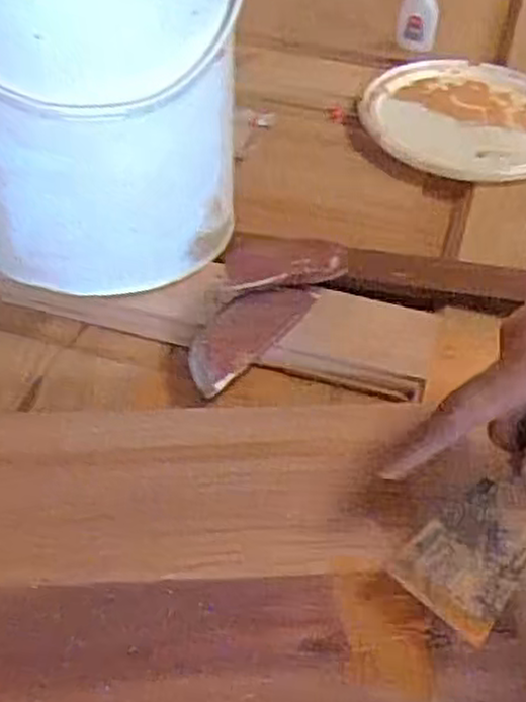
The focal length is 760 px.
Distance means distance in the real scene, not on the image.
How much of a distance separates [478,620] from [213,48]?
31.5 centimetres

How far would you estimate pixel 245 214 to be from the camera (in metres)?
0.565

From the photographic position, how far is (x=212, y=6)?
1.322 ft

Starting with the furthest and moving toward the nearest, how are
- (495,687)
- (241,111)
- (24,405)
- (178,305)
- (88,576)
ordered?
(241,111), (178,305), (24,405), (88,576), (495,687)

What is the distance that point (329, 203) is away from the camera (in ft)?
1.886

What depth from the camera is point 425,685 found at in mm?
300

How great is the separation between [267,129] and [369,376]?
0.920 feet

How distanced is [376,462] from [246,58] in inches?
18.50

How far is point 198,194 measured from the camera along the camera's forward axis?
47.4 cm

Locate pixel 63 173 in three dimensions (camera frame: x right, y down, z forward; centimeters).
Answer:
(-10.7, -9.5, 42.2)

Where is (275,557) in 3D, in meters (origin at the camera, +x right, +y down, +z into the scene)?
(0.006, 0.094, 0.338)

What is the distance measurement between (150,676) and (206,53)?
1.019ft

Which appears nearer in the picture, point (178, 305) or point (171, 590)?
point (171, 590)

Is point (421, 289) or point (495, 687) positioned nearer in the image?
point (495, 687)

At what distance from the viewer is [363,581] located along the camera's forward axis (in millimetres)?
330

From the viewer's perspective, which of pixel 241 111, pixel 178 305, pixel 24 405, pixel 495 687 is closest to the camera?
pixel 495 687

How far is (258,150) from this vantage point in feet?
2.006

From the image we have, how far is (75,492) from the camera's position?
0.366 meters

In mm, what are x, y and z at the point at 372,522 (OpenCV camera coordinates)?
(52, 81, 352)

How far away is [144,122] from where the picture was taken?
412 millimetres

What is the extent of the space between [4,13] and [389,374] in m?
0.270

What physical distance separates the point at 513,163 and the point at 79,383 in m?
0.372

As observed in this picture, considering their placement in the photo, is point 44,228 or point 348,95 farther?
point 348,95
